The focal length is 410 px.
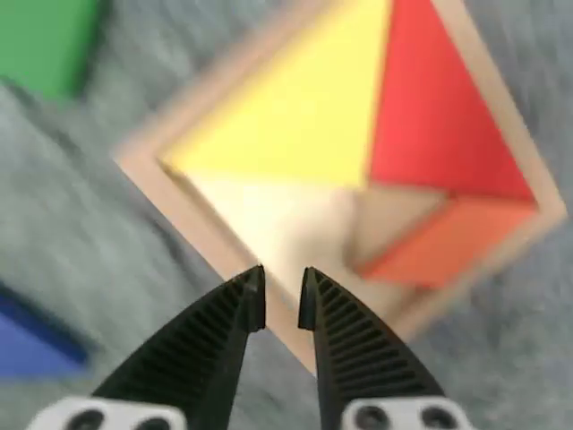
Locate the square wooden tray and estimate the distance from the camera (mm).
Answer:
(144, 161), 135 mm

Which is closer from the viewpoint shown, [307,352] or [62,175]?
[62,175]

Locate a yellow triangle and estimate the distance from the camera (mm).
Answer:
[286,117], 136 mm

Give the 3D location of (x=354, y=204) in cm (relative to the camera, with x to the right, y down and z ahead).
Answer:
(2.8, -0.2, 15.6)

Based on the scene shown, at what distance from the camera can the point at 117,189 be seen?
0.472 ft

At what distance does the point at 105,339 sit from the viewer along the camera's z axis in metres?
0.157

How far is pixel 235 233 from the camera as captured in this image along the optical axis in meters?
0.153

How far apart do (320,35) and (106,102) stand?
74 millimetres

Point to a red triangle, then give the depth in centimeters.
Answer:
[439,117], 14.2 centimeters

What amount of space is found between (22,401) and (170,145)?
0.118 m

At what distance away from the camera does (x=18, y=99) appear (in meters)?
0.132

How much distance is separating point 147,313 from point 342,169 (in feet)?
0.301

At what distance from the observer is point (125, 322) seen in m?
0.157

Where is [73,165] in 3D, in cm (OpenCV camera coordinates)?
(-7.1, -1.5, 14.0)

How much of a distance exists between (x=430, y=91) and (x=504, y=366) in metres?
0.134

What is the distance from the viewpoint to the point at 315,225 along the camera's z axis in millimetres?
157

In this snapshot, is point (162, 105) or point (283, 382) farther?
point (283, 382)

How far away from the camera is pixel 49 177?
13.9cm

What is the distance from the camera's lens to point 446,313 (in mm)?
177
